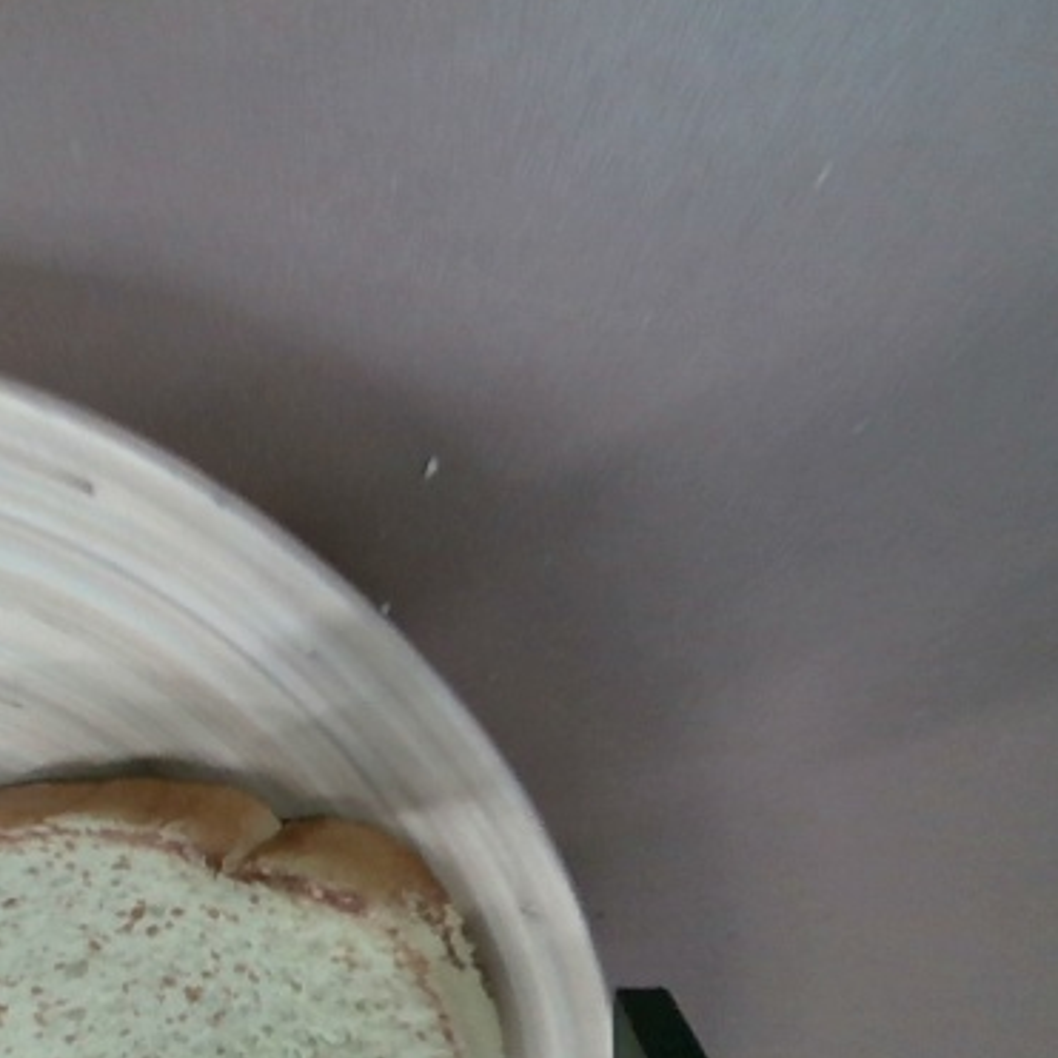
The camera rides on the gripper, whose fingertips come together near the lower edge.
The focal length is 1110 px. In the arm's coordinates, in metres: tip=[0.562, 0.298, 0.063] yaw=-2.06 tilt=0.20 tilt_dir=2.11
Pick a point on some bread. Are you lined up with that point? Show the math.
Bread: pixel (238, 1033)
Going straight down, the gripper lands at: (316, 930)
Gap right in the picture ≈ -0.015 m
Gap up in the picture ≈ -0.024 m
Picture right, in the arm's axes = (cos(yaw), sin(yaw)) = (cos(-2.06), sin(-2.06)) = (-0.470, -0.883)
Picture up, in the arm's axes = (-sin(yaw), cos(yaw)) = (0.883, -0.470)
Move = gap right × picture right + gap up × picture up = -0.015 × (-0.470, -0.883) + (-0.024) × (0.883, -0.470) = (-0.014, 0.025) m
Target = tip + move = (0.562, 0.298) + (-0.014, 0.025) = (0.548, 0.323) m
Length of the move = √((-0.014)² + 0.025²) = 0.029 m
Lined up (within 0.02 m)? 0.029 ≥ 0.02, so no
